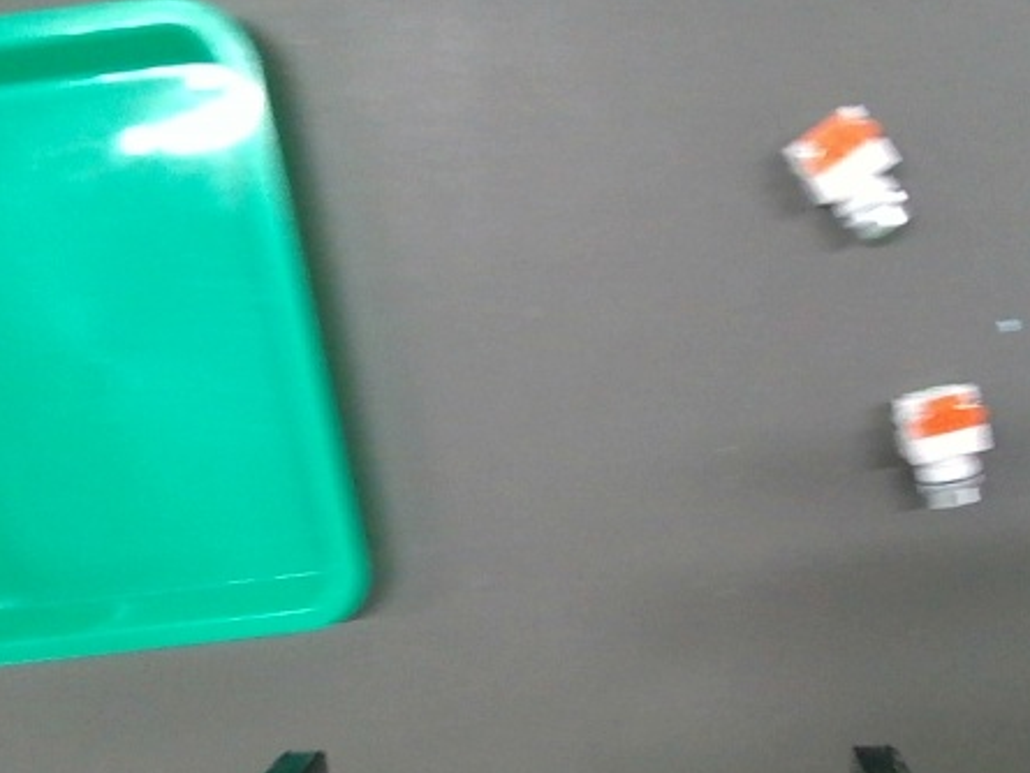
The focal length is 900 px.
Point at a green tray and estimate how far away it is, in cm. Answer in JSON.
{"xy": [126, 477], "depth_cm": 51.5}
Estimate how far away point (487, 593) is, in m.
0.53
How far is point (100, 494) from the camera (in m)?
0.52
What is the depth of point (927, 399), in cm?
48.0
